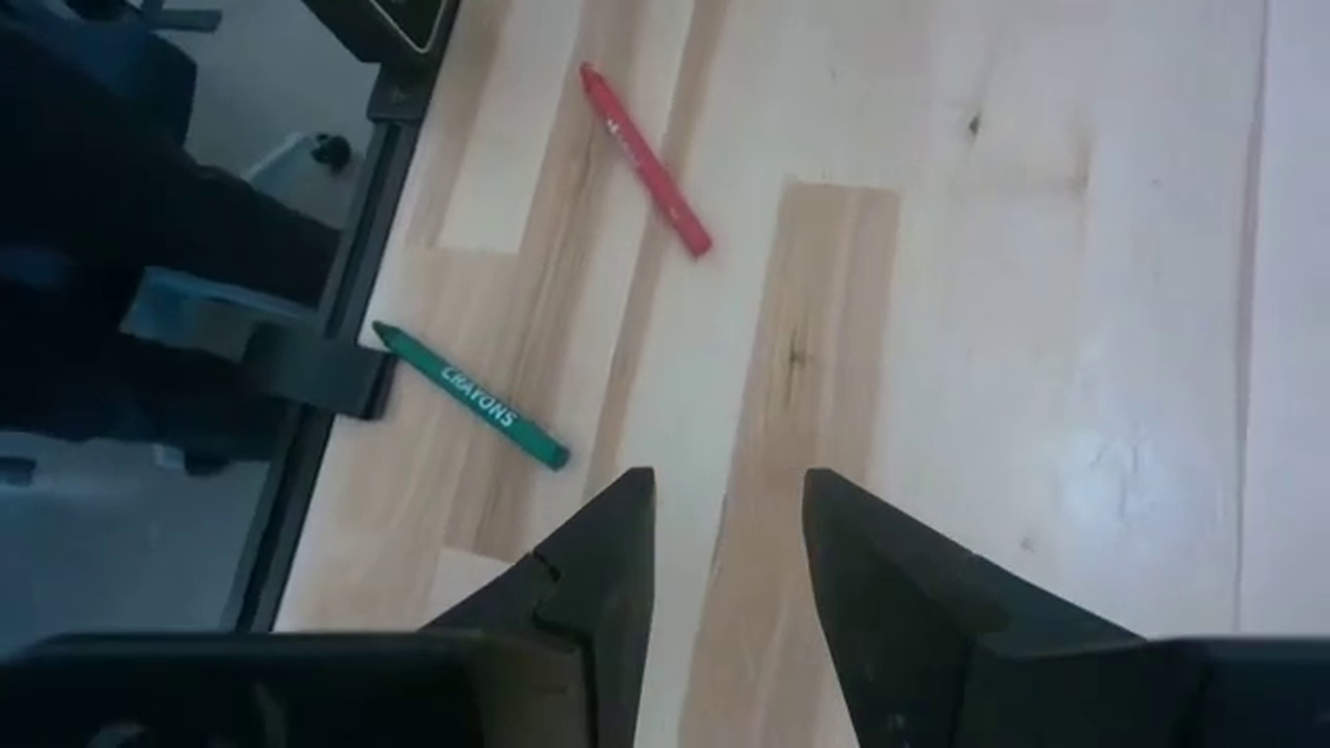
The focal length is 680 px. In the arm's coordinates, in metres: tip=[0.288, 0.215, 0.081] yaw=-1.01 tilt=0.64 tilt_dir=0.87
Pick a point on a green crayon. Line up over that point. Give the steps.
Green crayon: pixel (470, 391)
Going straight down, the gripper lands at: (773, 519)
Offset right in the picture ≈ -0.096 m
Offset up in the picture ≈ 0.041 m
Picture right, in the arm's axes = (cos(yaw), sin(yaw)) = (cos(-1.01), sin(-1.01)) = (0.532, -0.847)
Picture up, in the arm's axes = (-sin(yaw), cos(yaw)) = (0.847, 0.532)
Move = offset right × picture right + offset up × picture up = -0.096 × (0.532, -0.847) + 0.041 × (0.847, 0.532) = (-0.016, 0.103) m
Goal = tip + move = (0.288, 0.215) + (-0.016, 0.103) = (0.272, 0.318) m
Distance to move = √((-0.016)² + 0.103²) = 0.104 m
Lined up already (within 0.02 m)? 0.104 ≥ 0.02, so no
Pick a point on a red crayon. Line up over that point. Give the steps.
Red crayon: pixel (645, 158)
Going straight down, the gripper lands at: (773, 519)
Offset right in the picture ≈ -0.038 m
Offset up in the picture ≈ 0.120 m
Picture right, in the arm's axes = (cos(yaw), sin(yaw)) = (cos(-1.01), sin(-1.01)) = (0.532, -0.847)
Picture up, in the arm's axes = (-sin(yaw), cos(yaw)) = (0.847, 0.532)
Move = offset right × picture right + offset up × picture up = -0.038 × (0.532, -0.847) + 0.120 × (0.847, 0.532) = (0.081, 0.096) m
Goal = tip + move = (0.288, 0.215) + (0.081, 0.096) = (0.369, 0.311) m
Distance to move = √(0.081² + 0.096²) = 0.126 m
Lined up already (within 0.02 m)? 0.126 ≥ 0.02, so no
